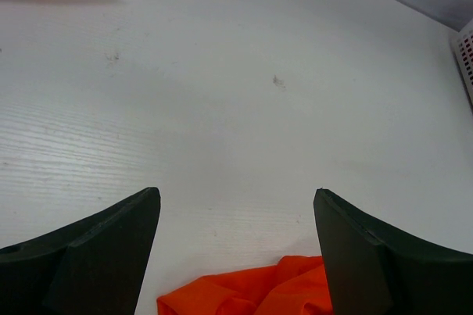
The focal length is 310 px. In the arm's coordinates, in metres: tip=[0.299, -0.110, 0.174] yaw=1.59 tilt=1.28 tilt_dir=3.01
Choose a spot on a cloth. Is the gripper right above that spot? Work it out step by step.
Cloth: at (275, 303)
Where the gripper would land: (164, 231)
Error right in the image ≈ 0.080 m
Error up in the image ≈ -0.059 m
Image right, in the arm's axes = (cos(yaw), sin(yaw)) = (cos(1.59), sin(1.59)) = (-0.019, 1.000)
Image up, in the arm's axes = (-sin(yaw), cos(yaw)) = (-1.000, -0.019)
Move = error right · image right + error up · image up = 0.080 · (-0.019, 1.000) + (-0.059) · (-1.000, -0.019) = (0.057, 0.081) m
Target = tip + move = (0.299, -0.110) + (0.057, 0.081) = (0.356, -0.029) m
Distance to move = √(0.057² + 0.081²) = 0.099 m
Lined up (within 0.02 m)? 0.099 ≥ 0.02, so no
